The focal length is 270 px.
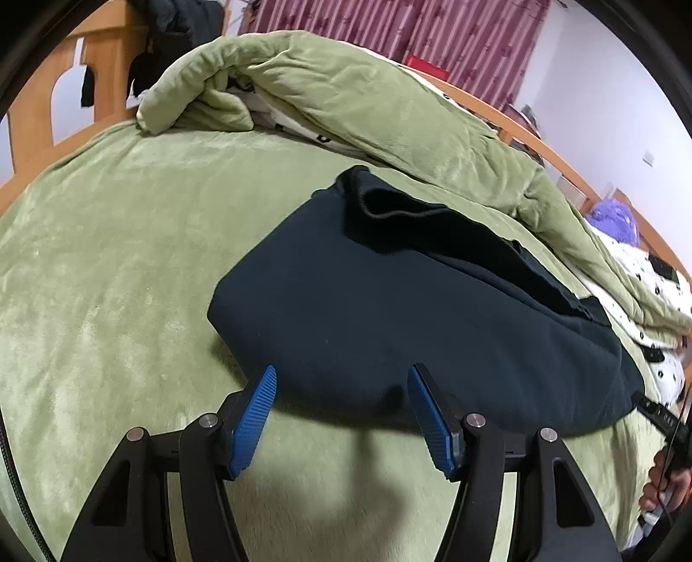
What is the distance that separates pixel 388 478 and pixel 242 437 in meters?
0.099

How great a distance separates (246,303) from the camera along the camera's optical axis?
0.446ft

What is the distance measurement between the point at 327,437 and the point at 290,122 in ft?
1.678

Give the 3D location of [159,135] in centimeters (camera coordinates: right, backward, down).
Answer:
(-36.6, -36.2, -33.1)

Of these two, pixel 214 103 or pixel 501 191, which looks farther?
pixel 501 191

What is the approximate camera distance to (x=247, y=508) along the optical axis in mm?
98

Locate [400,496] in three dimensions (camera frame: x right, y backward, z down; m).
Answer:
(0.034, -0.121, 0.113)

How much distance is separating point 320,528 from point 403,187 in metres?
0.458

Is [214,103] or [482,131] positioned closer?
[214,103]

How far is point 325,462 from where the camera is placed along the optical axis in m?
0.127

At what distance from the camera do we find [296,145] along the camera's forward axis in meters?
0.424

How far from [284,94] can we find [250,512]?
1.831 ft

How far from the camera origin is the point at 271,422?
13.4 cm

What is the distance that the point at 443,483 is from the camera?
13.0 centimetres

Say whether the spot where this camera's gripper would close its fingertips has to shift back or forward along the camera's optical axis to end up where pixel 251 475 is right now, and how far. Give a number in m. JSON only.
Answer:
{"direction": "back", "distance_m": 0.020}

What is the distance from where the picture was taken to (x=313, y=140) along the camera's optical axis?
0.446 m

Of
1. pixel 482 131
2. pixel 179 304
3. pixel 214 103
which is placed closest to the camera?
pixel 179 304

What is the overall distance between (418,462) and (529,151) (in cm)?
219.2

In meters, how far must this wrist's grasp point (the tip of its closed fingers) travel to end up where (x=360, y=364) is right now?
0.011

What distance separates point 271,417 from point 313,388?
0.112 ft

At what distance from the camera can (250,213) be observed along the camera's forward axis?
25.2cm

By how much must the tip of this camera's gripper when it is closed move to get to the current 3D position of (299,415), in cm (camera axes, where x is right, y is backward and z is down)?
(-2.4, -1.1, 3.1)

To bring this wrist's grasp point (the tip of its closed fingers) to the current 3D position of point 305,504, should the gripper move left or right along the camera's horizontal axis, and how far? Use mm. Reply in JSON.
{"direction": "left", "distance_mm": 19}

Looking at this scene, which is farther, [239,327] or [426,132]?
[426,132]

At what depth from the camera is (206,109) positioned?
0.386 metres

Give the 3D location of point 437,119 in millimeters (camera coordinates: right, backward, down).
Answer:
(217, -473, -410)

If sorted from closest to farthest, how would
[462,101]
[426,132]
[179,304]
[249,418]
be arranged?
[249,418] → [179,304] → [426,132] → [462,101]
